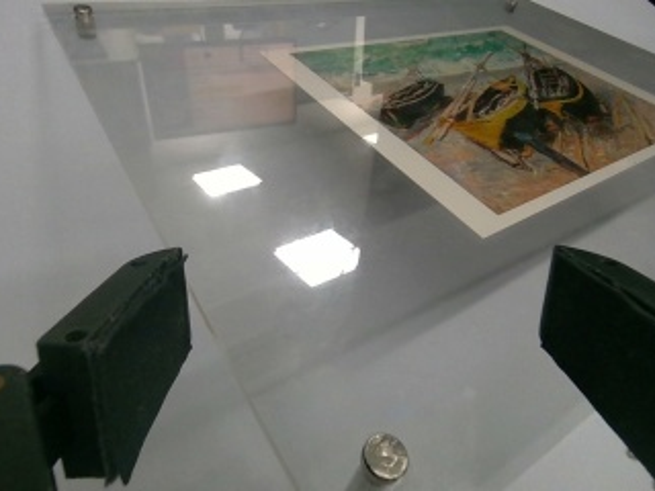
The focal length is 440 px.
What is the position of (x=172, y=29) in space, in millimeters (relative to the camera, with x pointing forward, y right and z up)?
(230, -81, 114)

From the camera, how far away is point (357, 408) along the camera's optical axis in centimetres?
14.5

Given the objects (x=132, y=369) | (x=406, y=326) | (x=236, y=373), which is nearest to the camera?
(x=132, y=369)

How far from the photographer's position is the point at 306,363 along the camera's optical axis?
14.9 centimetres

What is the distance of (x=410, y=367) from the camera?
6.21 inches

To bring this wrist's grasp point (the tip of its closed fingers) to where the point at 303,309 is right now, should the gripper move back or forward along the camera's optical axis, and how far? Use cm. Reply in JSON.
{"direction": "forward", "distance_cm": 4.7}

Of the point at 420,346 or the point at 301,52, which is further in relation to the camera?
the point at 301,52

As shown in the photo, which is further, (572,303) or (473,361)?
(473,361)

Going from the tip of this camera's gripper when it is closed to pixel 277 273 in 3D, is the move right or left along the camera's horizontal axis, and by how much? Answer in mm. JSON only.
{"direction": "left", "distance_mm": 26}

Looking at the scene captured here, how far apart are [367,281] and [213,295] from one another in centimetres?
5.9

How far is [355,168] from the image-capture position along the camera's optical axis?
0.207m

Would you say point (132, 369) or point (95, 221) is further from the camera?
point (95, 221)

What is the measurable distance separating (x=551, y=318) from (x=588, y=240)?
15.4 cm

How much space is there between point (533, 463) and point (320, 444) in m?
0.073

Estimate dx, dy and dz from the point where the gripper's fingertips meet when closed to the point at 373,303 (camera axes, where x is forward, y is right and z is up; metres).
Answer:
(0.056, 0.010, -0.016)

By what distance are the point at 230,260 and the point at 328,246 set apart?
0.130 ft

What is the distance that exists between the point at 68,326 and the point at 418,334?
0.421 feet

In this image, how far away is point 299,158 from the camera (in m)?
0.201

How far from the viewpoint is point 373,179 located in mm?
206

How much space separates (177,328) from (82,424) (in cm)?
2.7

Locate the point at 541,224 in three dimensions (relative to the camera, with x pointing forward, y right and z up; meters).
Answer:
(0.219, 0.105, 0.011)

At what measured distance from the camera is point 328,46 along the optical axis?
0.259m

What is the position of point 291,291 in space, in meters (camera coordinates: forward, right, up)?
(0.163, -0.013, -0.017)

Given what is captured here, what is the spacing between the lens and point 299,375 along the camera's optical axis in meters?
0.146

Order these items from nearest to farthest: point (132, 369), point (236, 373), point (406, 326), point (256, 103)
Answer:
1. point (132, 369)
2. point (236, 373)
3. point (406, 326)
4. point (256, 103)

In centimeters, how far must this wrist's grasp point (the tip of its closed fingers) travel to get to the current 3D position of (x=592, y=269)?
5.1

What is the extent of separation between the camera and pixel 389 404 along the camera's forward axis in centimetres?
14.8
